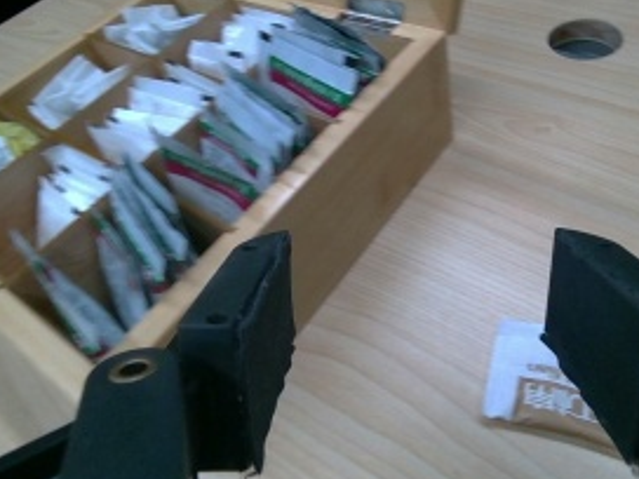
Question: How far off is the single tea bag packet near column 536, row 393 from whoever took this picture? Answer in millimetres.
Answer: Roughly 204 millimetres

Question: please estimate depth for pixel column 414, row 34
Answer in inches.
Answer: Roughly 10.1 inches

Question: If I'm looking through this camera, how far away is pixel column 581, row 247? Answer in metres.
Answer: Roughly 0.085 metres

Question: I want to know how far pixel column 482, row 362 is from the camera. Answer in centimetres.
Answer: Roughly 22.3 centimetres

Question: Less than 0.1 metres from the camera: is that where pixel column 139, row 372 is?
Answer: Yep

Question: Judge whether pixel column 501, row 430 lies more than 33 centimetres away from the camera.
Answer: Nope

